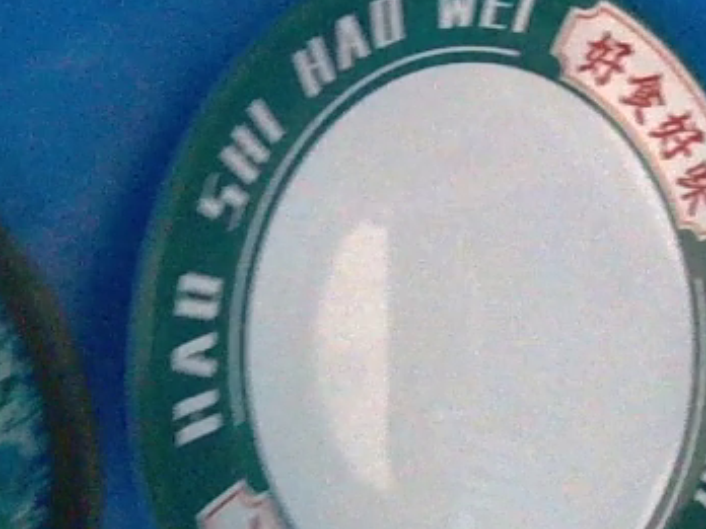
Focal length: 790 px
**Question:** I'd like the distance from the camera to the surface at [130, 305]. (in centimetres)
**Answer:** ~16.0 centimetres

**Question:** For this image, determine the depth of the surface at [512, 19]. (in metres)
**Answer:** ~0.183 metres

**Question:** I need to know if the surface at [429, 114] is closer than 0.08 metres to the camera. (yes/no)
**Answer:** No

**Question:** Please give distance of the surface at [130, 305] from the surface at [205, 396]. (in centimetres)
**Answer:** ~2.8 centimetres

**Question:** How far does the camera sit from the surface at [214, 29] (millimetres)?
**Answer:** ~168 millimetres

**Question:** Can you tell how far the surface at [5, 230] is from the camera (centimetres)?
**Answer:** ~13.0 centimetres

